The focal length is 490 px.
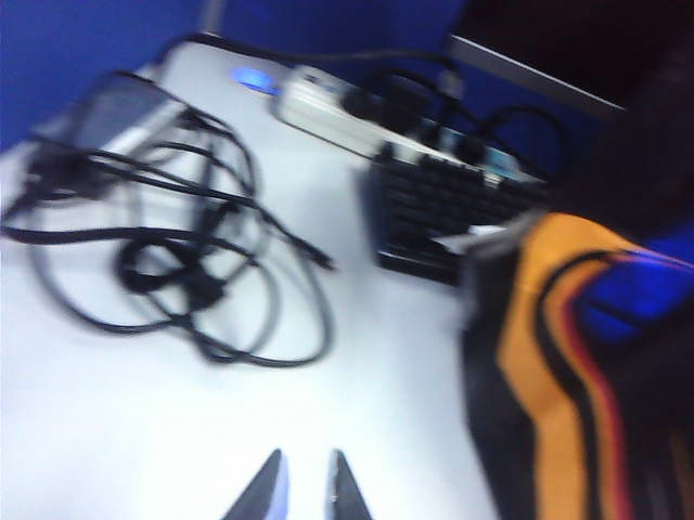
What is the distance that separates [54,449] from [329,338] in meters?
0.143

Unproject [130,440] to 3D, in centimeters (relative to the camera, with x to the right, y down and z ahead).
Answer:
(-9.4, 7.5, 20.6)

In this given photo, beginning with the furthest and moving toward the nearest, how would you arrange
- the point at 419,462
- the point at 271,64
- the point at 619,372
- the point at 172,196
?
the point at 271,64
the point at 172,196
the point at 419,462
the point at 619,372

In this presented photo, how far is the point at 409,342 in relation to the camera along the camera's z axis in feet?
1.025

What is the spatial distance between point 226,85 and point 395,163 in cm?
19.5

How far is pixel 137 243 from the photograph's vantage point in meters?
0.273

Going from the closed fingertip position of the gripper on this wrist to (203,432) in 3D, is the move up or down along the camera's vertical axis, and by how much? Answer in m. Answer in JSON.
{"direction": "down", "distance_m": 0.038}

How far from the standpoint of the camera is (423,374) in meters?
0.296

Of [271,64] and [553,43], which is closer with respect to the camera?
[553,43]

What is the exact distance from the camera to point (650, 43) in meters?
0.399

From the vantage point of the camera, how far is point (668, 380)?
178mm

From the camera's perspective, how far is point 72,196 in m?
0.292

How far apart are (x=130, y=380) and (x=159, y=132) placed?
0.658ft

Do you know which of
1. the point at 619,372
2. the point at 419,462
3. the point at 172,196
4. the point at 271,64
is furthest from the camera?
the point at 271,64

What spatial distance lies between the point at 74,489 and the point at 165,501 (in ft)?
0.109

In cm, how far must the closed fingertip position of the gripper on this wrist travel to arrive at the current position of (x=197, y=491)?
13.2

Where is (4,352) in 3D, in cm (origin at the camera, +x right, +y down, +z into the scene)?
(-15.2, 3.9, 21.3)

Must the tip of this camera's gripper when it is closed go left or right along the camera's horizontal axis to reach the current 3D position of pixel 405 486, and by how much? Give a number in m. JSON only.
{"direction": "right", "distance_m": 0.033}

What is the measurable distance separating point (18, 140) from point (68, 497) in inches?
9.26

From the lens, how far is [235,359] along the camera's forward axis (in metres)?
0.252

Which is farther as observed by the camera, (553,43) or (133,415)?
(553,43)

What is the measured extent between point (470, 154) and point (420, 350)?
27.1 centimetres

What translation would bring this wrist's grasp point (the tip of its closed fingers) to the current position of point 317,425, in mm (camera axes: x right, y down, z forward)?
(-10, 43, 150)

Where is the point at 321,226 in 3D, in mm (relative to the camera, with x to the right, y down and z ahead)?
(-26, -26, 371)

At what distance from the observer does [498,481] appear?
0.815 feet

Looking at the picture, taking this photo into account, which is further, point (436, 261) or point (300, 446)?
point (436, 261)

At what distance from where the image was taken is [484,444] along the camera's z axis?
0.862ft
